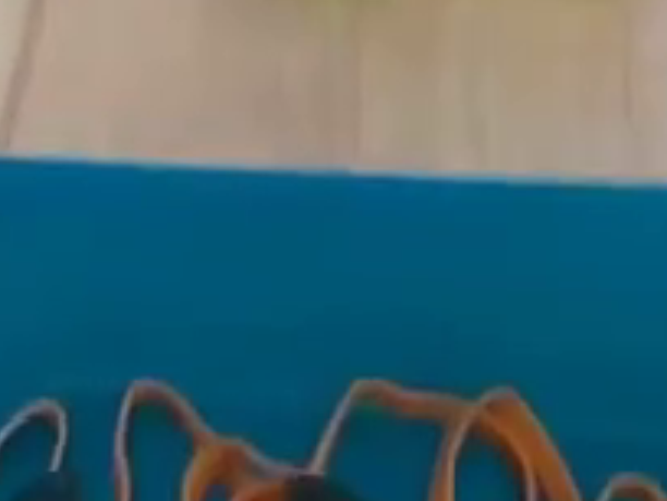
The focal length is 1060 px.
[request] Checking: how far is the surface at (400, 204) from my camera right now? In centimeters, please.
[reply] 19.0 cm
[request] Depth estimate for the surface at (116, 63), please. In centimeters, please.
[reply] 30.3 cm
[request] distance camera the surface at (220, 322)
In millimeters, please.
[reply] 209 mm
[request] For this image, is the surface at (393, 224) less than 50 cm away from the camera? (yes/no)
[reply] Yes
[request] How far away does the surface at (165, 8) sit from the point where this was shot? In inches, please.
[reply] 12.5 in
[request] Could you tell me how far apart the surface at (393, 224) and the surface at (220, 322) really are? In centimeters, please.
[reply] 4.0 cm
